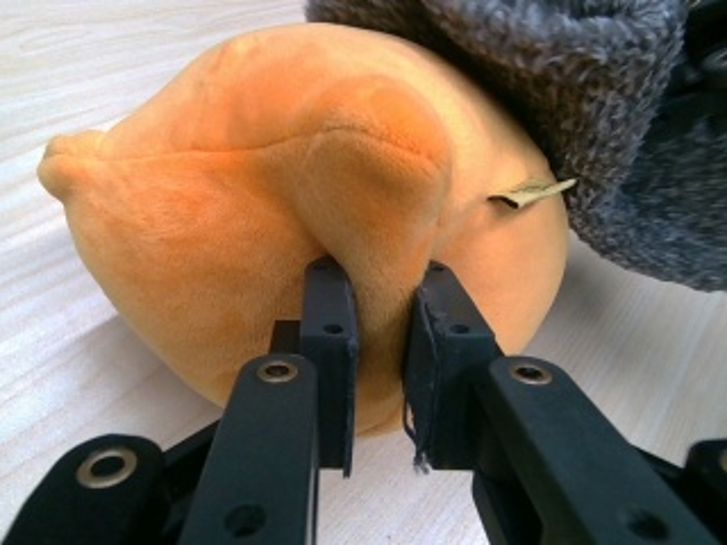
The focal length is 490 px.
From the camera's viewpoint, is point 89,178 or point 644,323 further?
point 644,323

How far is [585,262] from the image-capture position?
26.8cm

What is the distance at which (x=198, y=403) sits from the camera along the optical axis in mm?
158

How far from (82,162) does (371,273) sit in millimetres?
75

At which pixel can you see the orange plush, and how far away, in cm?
(351,228), 9.1 cm

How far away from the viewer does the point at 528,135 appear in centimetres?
13.4

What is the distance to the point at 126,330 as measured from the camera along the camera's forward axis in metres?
0.164

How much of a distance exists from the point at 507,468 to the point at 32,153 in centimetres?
21.4

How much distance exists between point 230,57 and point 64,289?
0.109 meters

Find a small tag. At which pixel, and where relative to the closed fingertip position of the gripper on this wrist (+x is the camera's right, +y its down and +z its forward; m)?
[530, 191], offset (0.036, -0.026, 0.001)

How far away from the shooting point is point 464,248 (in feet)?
0.358

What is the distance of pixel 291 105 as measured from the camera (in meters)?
0.092

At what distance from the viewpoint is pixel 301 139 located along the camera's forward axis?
0.293 ft

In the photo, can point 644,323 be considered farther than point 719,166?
Yes

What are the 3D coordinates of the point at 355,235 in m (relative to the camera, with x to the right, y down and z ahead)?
(-0.002, -0.007, 0.091)

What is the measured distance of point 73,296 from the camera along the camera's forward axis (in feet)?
0.541

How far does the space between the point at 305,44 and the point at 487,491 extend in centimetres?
8.8

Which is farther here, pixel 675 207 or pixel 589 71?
pixel 675 207

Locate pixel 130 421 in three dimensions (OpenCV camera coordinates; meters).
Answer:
(-0.072, 0.046, 0.148)
